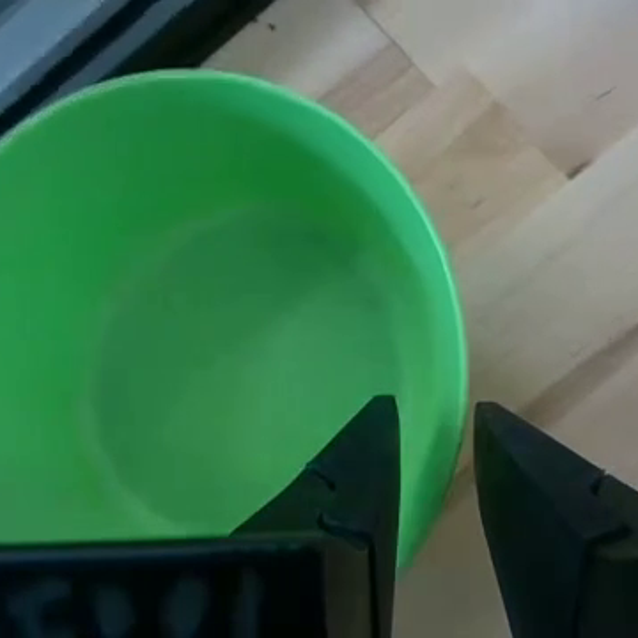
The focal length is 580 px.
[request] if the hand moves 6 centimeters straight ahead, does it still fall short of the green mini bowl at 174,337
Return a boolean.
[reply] False
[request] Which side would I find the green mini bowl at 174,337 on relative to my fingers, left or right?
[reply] Left.
